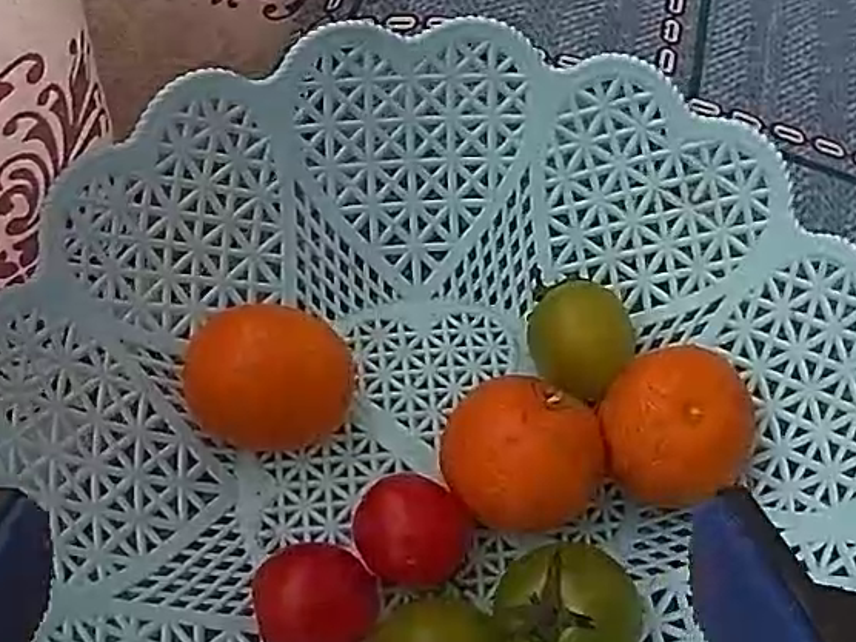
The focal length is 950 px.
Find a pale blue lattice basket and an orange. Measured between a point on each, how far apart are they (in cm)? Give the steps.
Pale blue lattice basket: at (393, 183), depth ≈ 26.7 cm
Orange: at (265, 371), depth ≈ 22.1 cm
Difference across the image ≈ 5.7 cm
Depth difference = 26.7 - 22.1 = 4.6 cm
Straight-line distance = √(difference across the image² + depth difference²) = √(5.7² + 4.6²) = 7.3 cm
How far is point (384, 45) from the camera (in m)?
0.253
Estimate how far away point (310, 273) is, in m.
0.265
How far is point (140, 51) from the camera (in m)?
0.369
